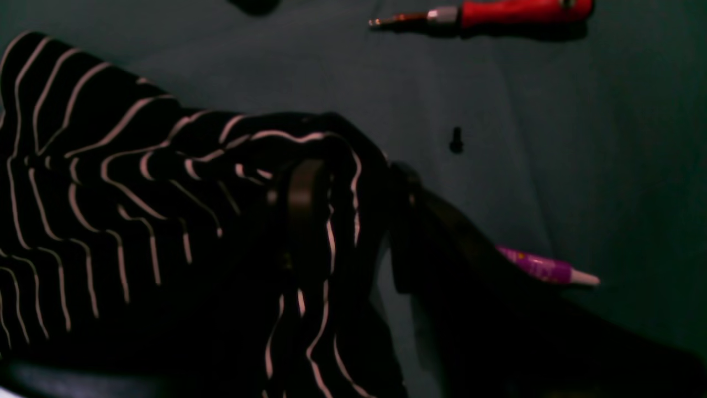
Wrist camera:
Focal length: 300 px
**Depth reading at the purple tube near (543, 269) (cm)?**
~19.3 cm.

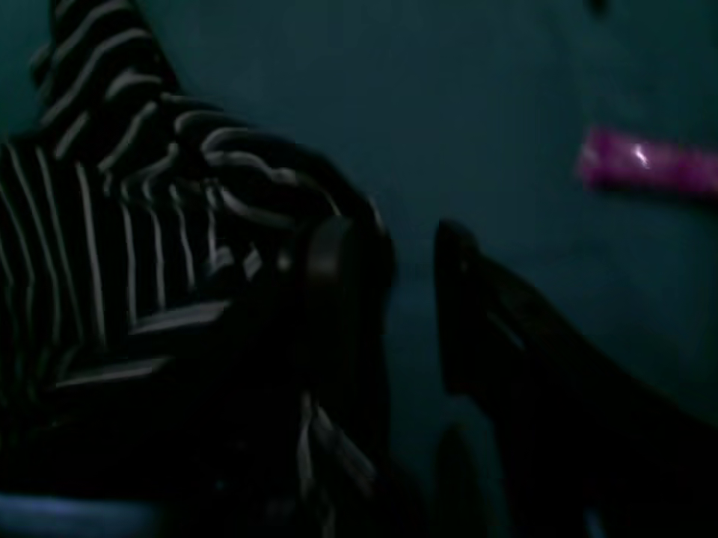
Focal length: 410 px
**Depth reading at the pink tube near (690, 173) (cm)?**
~17.0 cm.

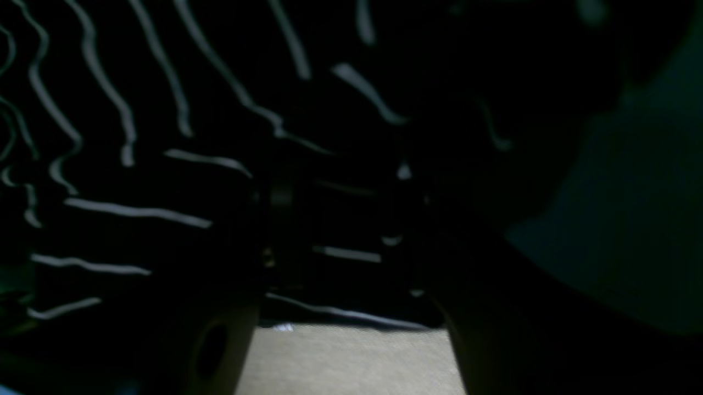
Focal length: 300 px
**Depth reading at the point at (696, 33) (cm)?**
~7.5 cm.

